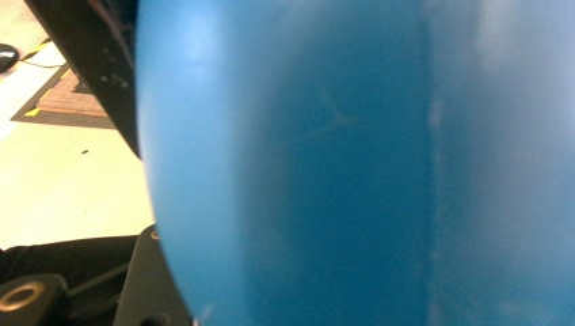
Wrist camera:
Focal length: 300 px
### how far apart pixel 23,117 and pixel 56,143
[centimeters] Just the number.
27

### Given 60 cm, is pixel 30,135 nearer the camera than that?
no

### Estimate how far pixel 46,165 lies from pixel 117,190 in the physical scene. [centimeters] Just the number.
35

